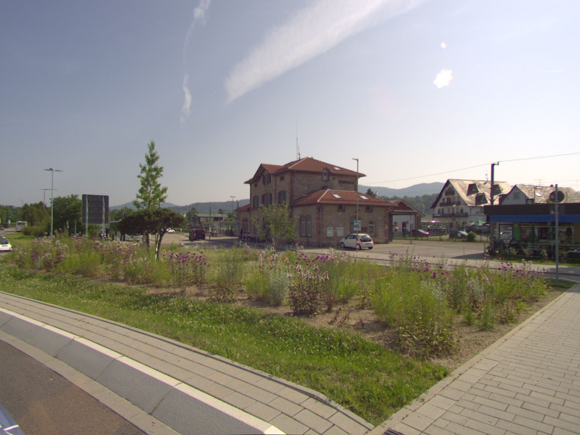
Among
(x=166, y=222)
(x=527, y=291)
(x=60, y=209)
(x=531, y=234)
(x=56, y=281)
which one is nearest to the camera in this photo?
(x=527, y=291)

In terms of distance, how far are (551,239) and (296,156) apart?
97.2ft

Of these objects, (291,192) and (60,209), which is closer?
(291,192)

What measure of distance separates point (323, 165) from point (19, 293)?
1661 inches

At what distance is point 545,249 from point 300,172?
25.1m

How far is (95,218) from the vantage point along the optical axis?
44291 millimetres

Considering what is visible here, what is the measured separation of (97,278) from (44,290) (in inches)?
52.3

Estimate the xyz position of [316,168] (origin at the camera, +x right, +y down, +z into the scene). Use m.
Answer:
(3.22, -5.84, 44.67)

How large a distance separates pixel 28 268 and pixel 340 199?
2999cm

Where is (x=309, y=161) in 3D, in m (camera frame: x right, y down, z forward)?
(2.59, -7.27, 47.99)

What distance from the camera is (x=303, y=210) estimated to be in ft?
132

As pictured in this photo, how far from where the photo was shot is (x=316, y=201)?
3711 centimetres

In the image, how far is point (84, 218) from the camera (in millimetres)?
43509

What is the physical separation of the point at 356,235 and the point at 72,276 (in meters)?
25.1

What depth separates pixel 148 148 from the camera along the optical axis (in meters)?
21.9

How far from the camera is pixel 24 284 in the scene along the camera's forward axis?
9.87 metres

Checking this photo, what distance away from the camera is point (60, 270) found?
1122cm

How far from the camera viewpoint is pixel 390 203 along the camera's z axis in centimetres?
4098

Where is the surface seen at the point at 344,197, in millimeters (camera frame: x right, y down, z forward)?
(5926, -2138, 39716)

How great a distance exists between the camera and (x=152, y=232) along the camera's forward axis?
15754mm

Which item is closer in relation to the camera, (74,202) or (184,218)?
(184,218)

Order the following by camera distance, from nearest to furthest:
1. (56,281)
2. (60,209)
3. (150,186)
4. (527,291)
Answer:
(527,291), (56,281), (150,186), (60,209)

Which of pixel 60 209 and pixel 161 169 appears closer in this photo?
pixel 161 169
